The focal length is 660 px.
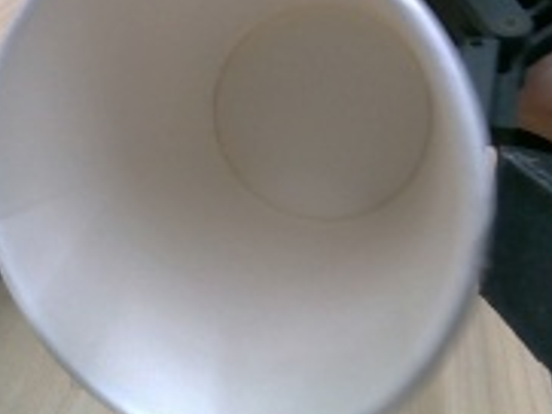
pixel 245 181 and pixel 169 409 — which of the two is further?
pixel 245 181

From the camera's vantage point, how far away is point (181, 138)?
0.473 feet

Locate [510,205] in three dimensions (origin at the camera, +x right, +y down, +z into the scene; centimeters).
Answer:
(2.6, 0.0, 8.1)

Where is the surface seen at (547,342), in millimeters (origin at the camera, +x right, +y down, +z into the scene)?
(27, 14, 74)

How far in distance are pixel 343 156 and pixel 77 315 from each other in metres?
0.071

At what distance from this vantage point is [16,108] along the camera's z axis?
0.330ft

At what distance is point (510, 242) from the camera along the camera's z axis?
0.081 metres

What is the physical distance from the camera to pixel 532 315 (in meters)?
0.077

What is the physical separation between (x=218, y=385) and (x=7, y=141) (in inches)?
2.07

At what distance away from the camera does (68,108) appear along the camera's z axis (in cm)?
11.5

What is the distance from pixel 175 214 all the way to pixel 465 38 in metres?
0.087

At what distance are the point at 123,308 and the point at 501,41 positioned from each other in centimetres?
10.8

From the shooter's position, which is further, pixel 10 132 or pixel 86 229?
pixel 86 229

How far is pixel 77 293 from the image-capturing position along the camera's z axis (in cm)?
11.5

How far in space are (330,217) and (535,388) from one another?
0.130 metres

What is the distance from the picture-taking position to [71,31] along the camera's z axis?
104 millimetres

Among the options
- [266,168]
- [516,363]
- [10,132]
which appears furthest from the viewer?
[516,363]

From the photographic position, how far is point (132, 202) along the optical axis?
0.133 meters

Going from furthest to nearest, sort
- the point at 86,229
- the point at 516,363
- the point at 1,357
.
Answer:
1. the point at 516,363
2. the point at 1,357
3. the point at 86,229

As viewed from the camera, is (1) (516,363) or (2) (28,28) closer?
(2) (28,28)

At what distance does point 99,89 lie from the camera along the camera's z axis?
0.118 metres

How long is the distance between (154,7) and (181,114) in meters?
0.044

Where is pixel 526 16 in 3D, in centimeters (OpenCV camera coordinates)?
(5.9, -4.6, 16.7)
